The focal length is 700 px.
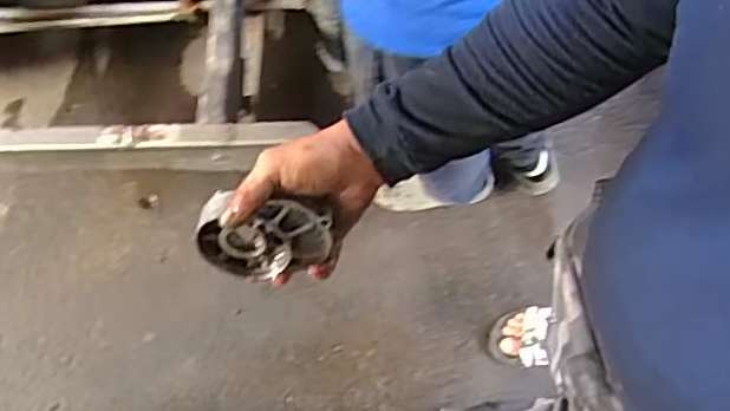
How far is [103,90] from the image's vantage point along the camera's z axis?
1.73 metres

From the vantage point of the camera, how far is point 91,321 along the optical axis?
4.838 feet

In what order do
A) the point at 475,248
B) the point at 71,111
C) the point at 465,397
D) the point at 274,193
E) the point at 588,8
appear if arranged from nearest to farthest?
1. the point at 588,8
2. the point at 274,193
3. the point at 465,397
4. the point at 475,248
5. the point at 71,111

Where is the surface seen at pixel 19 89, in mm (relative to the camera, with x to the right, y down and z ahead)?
(-843, -284, 1699)

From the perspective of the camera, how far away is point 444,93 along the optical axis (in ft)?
1.72

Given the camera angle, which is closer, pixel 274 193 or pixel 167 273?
pixel 274 193

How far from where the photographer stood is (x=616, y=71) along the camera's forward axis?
49.2 cm

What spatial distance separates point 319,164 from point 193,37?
1.33 metres

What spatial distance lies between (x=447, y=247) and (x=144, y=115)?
2.687 ft

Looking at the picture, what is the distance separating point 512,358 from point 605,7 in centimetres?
104.9

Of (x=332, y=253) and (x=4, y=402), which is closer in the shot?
(x=332, y=253)

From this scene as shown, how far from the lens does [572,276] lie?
0.71 meters

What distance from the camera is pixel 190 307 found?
4.889 feet

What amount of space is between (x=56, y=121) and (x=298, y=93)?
0.60 m

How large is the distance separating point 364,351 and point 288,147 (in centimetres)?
97.8

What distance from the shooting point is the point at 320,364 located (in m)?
1.44

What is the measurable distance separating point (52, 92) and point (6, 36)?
204 mm

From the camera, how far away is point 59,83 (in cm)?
171.0

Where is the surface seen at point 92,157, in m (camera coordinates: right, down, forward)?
(-0.472, -0.083, 1.209)

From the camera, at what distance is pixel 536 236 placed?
155.6cm

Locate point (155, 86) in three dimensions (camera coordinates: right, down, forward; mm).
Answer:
(-523, -296, 1739)

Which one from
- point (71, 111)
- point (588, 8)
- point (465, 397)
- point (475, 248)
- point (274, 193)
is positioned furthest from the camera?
point (71, 111)

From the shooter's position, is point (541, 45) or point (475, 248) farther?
point (475, 248)
